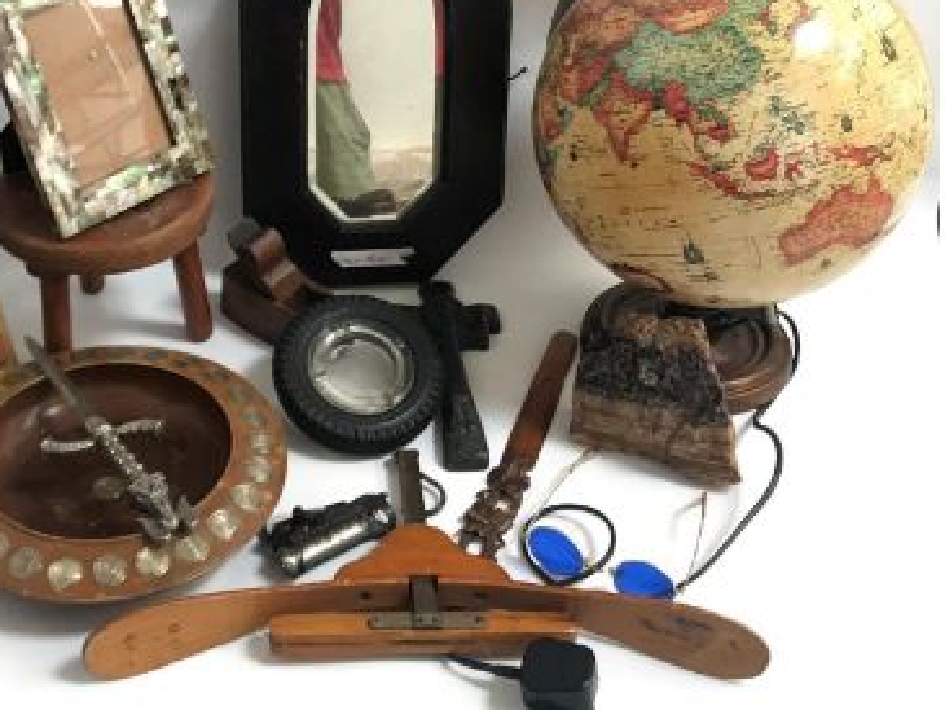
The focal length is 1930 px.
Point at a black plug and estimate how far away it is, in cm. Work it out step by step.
Location: (550, 677)
Edges: (451, 656), (596, 685)
Size in pixels = √((596 − 451)² + (685 − 656)²) = 148 px
Actual size ≈ 9.5 cm
Depth = focal length × actual size ÷ size in pixels = 1930 × 9.5 ÷ 148 = 123.9 cm
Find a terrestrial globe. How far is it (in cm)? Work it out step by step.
Location: (731, 115)
Edges: (539, 161), (922, 68)
Size in pixels = √((922 − 539)² + (161 − 68)²) = 394 px
Actual size ≈ 26.9 cm
Depth = focal length × actual size ÷ size in pixels = 1930 × 26.9 ÷ 394 = 131.8 cm
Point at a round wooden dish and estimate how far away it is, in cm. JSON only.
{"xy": [84, 491], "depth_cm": 139.2}
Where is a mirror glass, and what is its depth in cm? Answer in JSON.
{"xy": [374, 84], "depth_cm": 153.0}
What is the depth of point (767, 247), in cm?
133.1
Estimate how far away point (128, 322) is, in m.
1.58
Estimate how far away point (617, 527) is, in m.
1.39
